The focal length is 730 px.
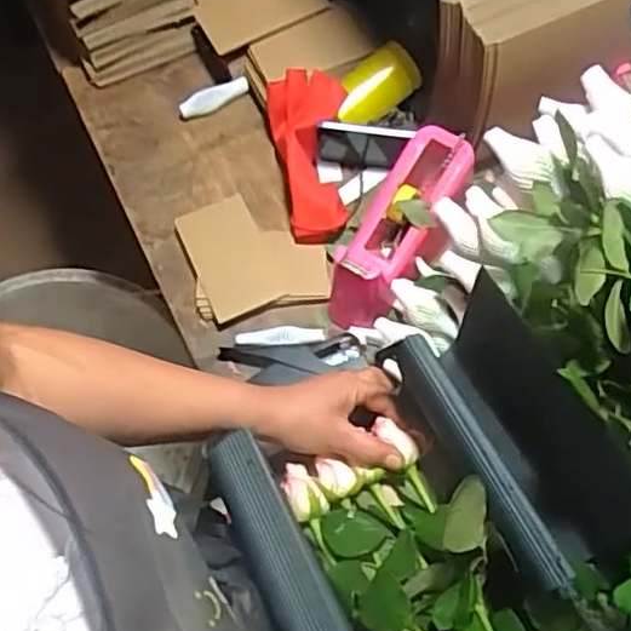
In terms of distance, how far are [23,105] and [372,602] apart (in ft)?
3.337

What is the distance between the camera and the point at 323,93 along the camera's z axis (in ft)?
2.666

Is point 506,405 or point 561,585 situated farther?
point 506,405

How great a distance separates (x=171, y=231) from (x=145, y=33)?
26.5 centimetres

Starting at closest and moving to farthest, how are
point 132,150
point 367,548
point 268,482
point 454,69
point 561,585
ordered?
point 561,585
point 268,482
point 367,548
point 454,69
point 132,150

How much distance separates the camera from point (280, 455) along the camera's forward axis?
0.633 metres

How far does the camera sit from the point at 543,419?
618 millimetres

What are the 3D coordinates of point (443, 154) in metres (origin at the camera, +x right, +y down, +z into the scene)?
(0.131, -0.164, 0.742)

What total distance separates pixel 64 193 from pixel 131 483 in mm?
1074

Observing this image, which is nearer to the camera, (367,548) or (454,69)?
(367,548)

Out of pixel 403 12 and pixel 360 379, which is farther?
pixel 403 12

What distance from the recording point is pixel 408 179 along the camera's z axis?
0.751 m

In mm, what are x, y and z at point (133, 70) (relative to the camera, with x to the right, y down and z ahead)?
(-229, -309, 952)

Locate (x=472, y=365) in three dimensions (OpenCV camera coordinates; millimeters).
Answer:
(140, 44, 639)

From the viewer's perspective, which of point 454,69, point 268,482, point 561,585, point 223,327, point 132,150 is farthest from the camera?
point 132,150

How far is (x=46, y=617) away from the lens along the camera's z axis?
0.886 ft

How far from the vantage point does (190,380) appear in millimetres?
591

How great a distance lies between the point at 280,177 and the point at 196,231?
120 millimetres

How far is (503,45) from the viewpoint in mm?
652

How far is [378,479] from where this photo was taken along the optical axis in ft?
2.051

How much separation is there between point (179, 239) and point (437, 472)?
40.0cm

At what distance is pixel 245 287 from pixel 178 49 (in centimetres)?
36.2

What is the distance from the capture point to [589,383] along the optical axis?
0.487 m
